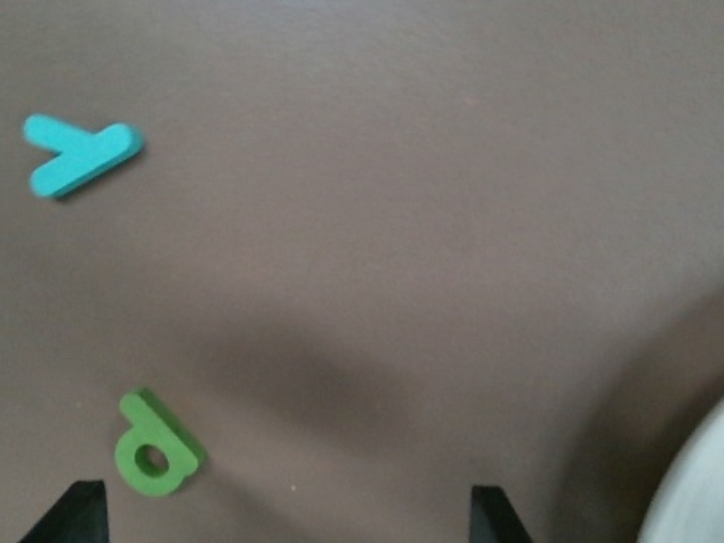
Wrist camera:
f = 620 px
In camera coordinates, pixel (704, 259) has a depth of 17.6 cm.
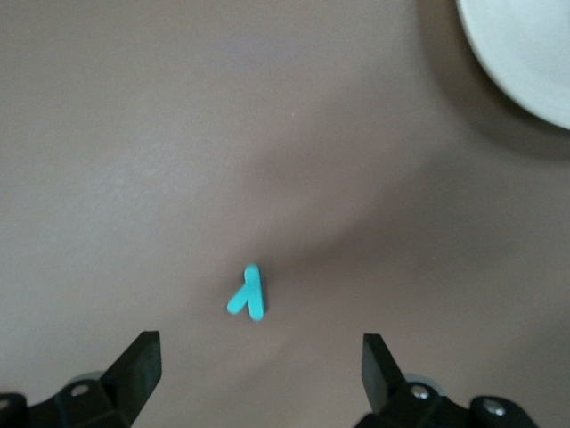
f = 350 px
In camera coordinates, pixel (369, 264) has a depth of 22.5 cm.
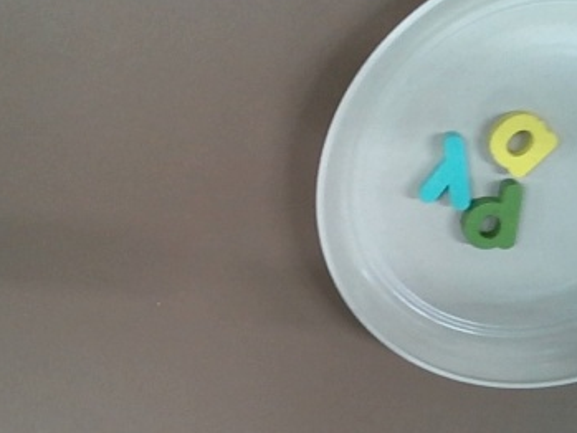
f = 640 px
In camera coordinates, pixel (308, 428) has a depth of 36.0 cm.
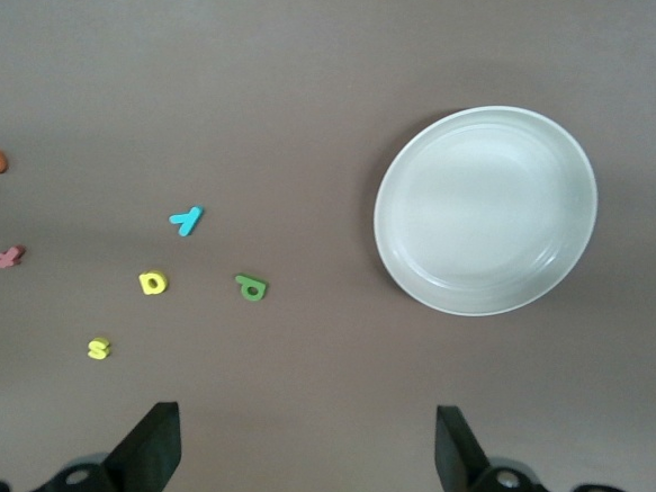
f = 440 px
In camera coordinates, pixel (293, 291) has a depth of 46.1 cm.
